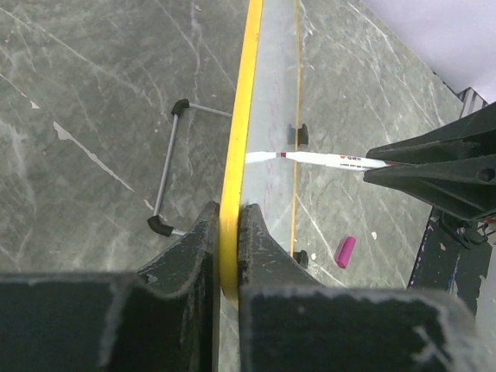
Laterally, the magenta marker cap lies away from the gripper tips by 0.122 m right.
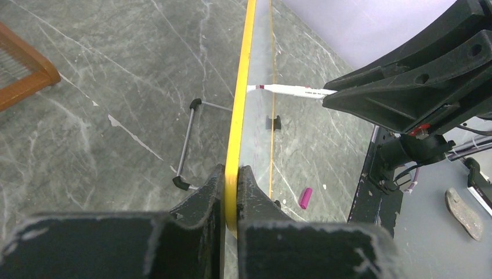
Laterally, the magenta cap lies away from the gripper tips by 0.116 m right.
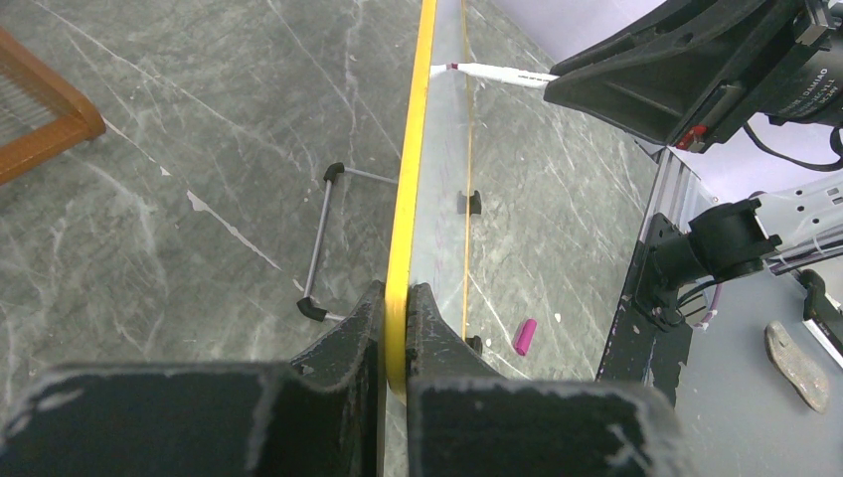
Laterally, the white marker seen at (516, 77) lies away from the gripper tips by 0.065 m right.
